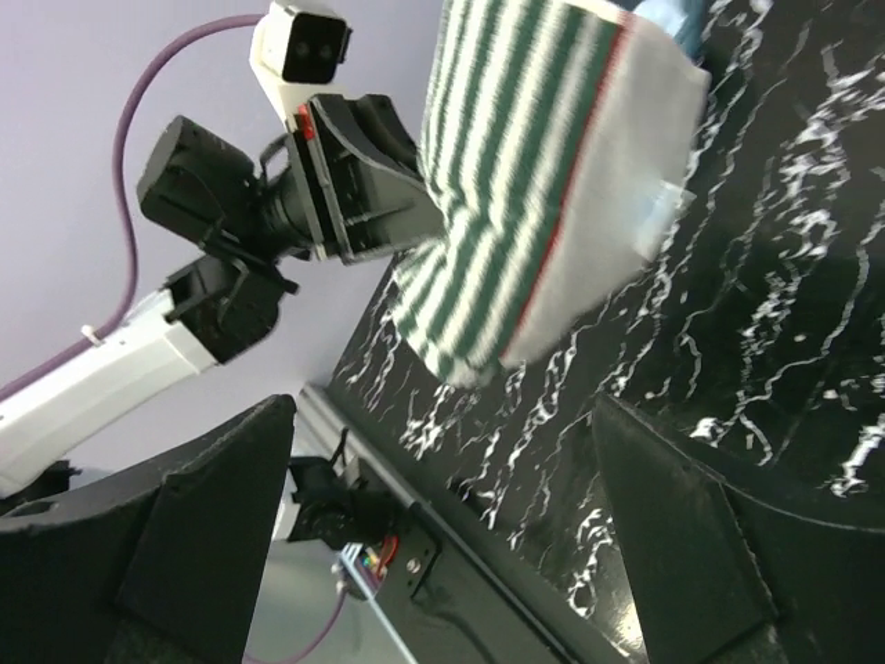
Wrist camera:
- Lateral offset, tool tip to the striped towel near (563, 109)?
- Right by 5.0 cm
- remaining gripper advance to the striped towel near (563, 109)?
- 13.4 cm
